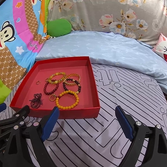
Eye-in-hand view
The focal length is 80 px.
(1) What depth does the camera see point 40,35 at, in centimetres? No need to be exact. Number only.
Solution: 53
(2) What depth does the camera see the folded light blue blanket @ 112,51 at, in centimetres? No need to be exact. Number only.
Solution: 41
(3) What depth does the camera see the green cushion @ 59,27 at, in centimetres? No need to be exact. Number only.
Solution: 76
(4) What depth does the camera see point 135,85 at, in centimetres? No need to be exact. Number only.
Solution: 26
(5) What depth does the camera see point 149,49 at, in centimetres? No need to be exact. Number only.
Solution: 64
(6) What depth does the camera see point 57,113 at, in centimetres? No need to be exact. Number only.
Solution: 10
